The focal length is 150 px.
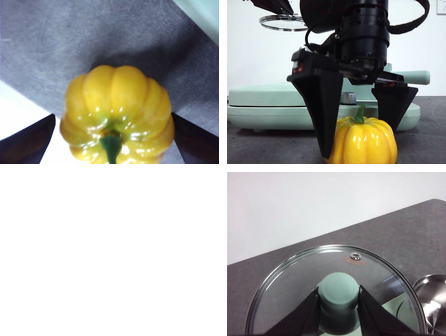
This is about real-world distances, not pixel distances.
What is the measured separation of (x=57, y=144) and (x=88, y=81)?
12.3 cm

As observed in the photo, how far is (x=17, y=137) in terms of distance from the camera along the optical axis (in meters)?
0.086

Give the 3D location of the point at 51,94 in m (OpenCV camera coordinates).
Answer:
(-0.060, 0.013, 0.153)

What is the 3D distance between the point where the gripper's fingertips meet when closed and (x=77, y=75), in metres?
0.051

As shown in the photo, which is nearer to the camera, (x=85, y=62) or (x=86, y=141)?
(x=86, y=141)

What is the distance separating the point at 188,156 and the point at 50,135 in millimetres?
96

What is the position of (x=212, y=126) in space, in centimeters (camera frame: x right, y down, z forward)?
(9.5, 4.2, 14.6)

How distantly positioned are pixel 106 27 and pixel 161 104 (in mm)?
71

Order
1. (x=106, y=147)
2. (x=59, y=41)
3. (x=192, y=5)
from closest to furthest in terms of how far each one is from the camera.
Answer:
(x=106, y=147) < (x=192, y=5) < (x=59, y=41)

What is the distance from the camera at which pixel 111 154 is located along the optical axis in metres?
0.085

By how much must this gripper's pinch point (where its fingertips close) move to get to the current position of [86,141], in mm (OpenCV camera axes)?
(-16, 6, -31)

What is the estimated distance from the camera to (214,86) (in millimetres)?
130

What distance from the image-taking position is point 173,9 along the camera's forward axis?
0.359ft

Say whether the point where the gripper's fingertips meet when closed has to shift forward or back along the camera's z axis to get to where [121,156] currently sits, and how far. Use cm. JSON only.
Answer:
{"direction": "back", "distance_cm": 2.8}

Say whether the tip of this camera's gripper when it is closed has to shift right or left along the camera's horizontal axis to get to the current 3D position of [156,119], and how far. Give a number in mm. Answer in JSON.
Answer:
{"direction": "right", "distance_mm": 25}

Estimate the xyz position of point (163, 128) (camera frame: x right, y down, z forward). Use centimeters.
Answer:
(3.1, 2.9, 9.3)

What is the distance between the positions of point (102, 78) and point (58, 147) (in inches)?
5.23

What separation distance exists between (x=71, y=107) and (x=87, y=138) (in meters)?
0.021

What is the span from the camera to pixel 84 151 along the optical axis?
95 millimetres

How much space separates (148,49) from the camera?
12.3 centimetres

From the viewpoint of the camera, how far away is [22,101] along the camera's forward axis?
0.161 metres

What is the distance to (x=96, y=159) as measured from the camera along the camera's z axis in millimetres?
96

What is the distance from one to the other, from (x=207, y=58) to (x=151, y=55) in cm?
4.3

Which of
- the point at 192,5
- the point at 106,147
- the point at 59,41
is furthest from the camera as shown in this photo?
the point at 59,41

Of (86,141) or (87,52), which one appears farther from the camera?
(87,52)

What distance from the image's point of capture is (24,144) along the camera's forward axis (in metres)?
0.086
